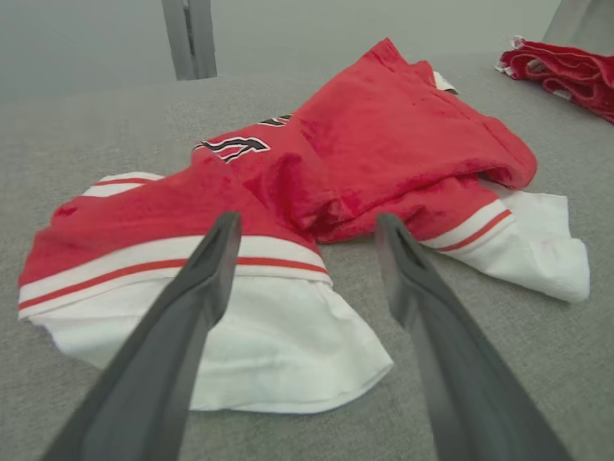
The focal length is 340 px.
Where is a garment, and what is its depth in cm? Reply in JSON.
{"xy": [384, 147], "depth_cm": 22.6}
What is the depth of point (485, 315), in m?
0.180
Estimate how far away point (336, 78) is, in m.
0.280
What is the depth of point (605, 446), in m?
0.145
